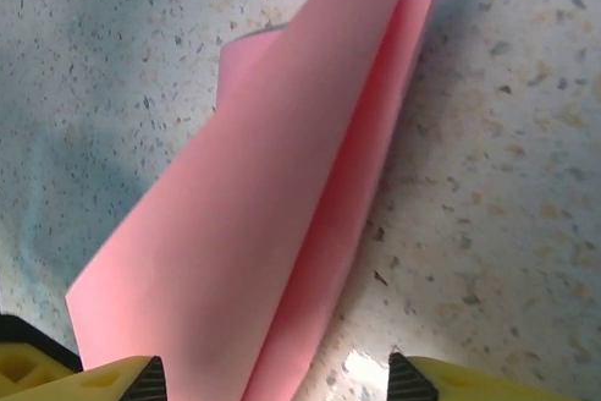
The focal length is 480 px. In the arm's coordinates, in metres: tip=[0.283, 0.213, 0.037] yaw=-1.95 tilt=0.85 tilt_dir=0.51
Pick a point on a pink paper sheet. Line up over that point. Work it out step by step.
Pink paper sheet: pixel (177, 295)
Where the gripper would land: (359, 348)
Gap right in the picture ≈ -0.018 m
Gap up in the picture ≈ 0.016 m
Picture right, in the arm's axes = (cos(yaw), sin(yaw)) = (cos(-1.95), sin(-1.95)) = (-0.370, -0.929)
Picture up, in the arm's axes = (-sin(yaw), cos(yaw)) = (0.929, -0.370)
Move = gap right × picture right + gap up × picture up = -0.018 × (-0.370, -0.929) + 0.016 × (0.929, -0.370) = (0.022, 0.011) m
New position = tip + move = (0.283, 0.213) + (0.022, 0.011) = (0.305, 0.224) m
Distance to move = √(0.022² + 0.011²) = 0.025 m
Already lined up (within 0.02 m)? 0.025 ≥ 0.02, so no
